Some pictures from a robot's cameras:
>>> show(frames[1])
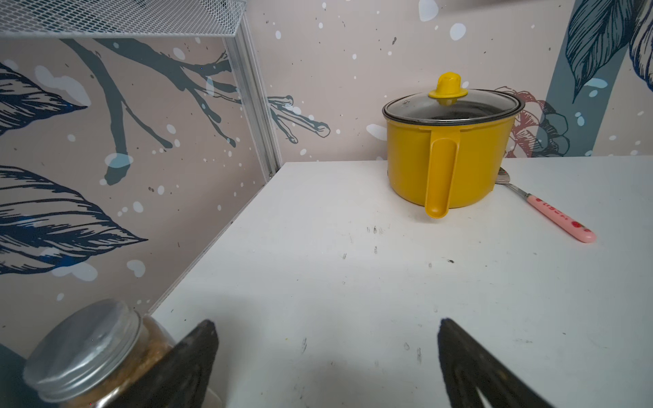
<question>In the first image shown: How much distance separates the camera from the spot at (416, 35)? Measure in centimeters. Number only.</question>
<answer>40.2</answer>
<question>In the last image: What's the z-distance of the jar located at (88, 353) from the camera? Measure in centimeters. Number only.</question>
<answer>11.1</answer>
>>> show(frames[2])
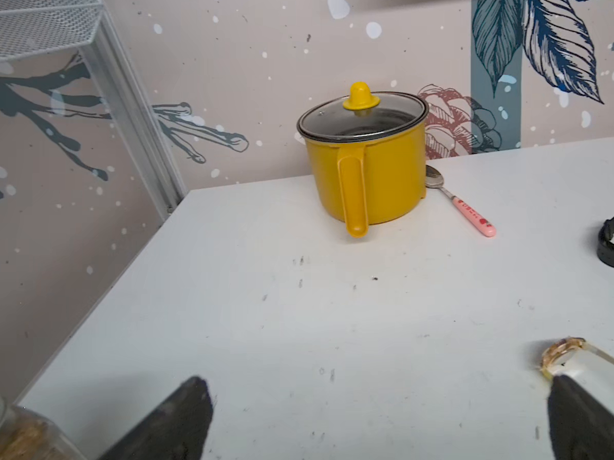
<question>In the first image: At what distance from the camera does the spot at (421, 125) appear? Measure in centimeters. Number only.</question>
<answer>27.3</answer>
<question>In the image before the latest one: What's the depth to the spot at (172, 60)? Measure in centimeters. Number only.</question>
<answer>35.1</answer>
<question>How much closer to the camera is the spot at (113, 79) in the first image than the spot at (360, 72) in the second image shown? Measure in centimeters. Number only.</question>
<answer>25.6</answer>
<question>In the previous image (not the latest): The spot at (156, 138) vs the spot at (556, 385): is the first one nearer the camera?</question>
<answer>No</answer>
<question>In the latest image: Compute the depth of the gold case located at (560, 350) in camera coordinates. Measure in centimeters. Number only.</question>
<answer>24.8</answer>
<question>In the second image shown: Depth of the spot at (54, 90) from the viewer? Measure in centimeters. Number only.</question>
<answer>51.0</answer>
